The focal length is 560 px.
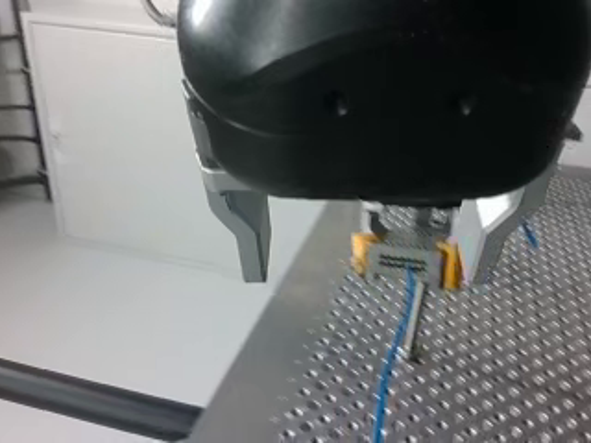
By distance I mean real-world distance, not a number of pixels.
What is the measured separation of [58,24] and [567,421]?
155.8 centimetres

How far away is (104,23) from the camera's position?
4.922 ft

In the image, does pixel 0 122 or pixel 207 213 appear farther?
pixel 0 122

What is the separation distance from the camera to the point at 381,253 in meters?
0.342

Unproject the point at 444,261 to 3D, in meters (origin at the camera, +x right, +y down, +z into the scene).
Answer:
(0.088, 0.024, 0.329)

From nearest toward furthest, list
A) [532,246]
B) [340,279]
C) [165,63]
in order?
1. [340,279]
2. [532,246]
3. [165,63]

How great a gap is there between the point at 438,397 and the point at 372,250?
143mm

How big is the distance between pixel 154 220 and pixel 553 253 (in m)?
1.341

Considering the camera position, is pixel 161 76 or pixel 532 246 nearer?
pixel 532 246

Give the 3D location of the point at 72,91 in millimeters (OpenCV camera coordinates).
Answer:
(-622, -364, 1622)

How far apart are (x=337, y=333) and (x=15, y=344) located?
1.250 meters

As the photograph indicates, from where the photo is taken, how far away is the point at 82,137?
1680mm

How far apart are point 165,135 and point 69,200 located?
0.443m

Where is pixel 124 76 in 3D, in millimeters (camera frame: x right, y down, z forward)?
(-458, -389, 1548)

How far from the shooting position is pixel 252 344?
1.490 ft

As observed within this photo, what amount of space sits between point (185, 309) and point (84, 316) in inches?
10.57

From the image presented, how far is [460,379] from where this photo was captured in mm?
431

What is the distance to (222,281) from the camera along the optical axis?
1741mm

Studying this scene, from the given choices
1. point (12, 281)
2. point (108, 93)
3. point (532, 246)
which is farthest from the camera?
point (12, 281)

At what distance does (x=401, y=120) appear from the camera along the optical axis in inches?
3.21

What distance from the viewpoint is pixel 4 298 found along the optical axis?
1.620 m

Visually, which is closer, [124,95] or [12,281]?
[124,95]

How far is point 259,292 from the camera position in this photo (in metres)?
1.698
